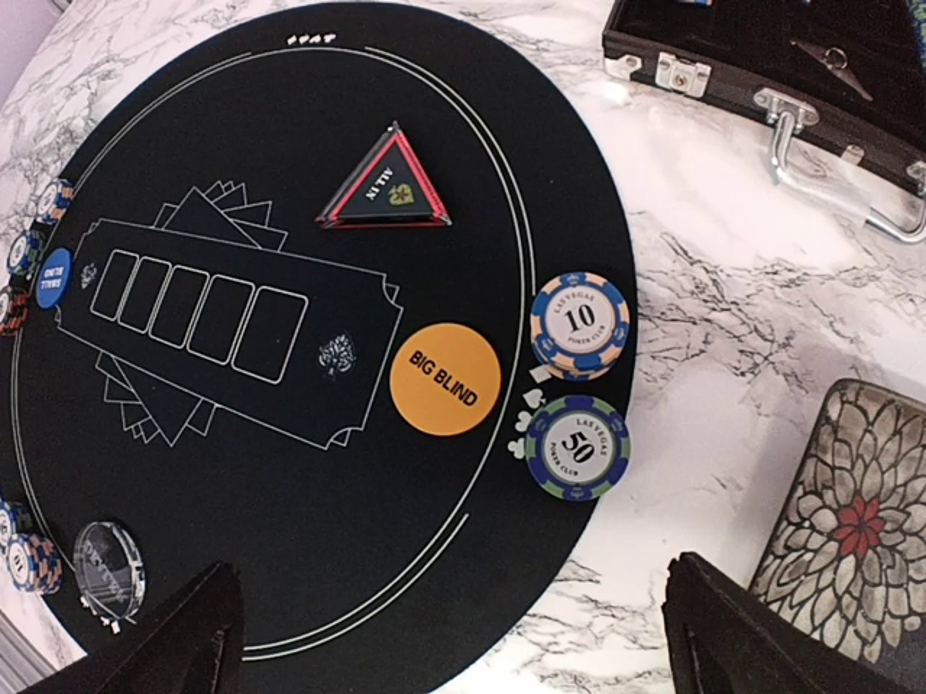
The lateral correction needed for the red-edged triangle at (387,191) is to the left.
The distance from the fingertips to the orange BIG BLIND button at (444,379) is 5.0 inches.
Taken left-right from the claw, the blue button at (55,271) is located 11.9 inches left.
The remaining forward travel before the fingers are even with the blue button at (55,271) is 9.1 inches.
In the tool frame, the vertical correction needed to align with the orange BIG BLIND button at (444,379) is 0.8 inches down.
